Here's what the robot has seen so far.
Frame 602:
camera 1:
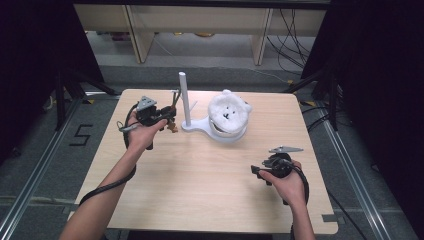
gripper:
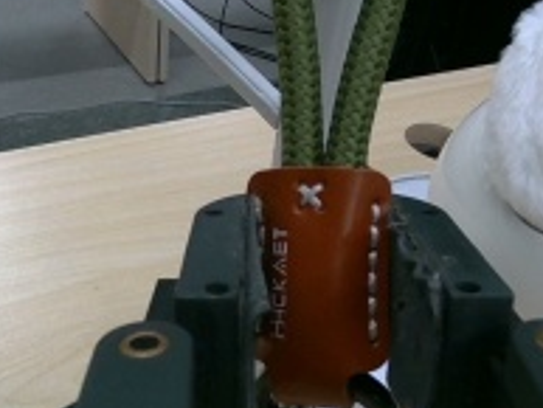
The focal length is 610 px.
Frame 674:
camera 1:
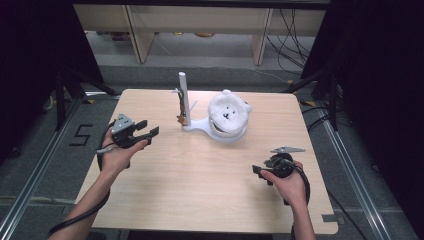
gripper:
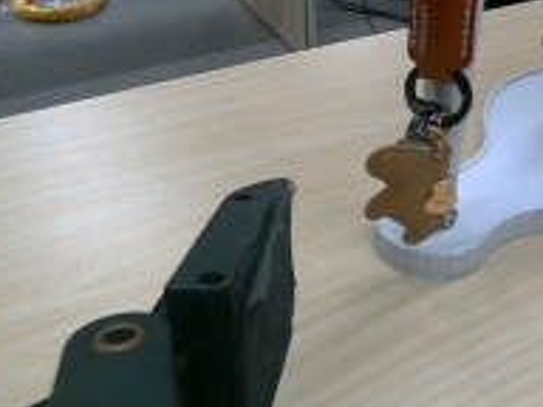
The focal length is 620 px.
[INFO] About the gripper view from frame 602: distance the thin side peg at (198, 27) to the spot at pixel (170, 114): 61.3 in.
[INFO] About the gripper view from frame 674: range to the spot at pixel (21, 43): 78.7 in.
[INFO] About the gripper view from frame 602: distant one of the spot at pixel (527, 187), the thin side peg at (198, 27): The spot at pixel (527, 187).
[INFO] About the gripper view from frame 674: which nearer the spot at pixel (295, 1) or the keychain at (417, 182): The keychain at (417, 182).
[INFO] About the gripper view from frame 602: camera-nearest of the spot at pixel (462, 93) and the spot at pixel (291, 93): The spot at pixel (291, 93).
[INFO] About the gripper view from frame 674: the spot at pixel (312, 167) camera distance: 13.7 in.
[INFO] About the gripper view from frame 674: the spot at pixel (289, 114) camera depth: 15.5 in.
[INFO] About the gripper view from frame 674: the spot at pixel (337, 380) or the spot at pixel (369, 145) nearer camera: The spot at pixel (337, 380).
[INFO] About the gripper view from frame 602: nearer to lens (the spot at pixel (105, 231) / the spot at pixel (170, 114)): The spot at pixel (105, 231).
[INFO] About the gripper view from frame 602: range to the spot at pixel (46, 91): 66.0 in.
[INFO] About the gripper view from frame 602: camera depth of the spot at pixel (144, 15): 66.9 in.
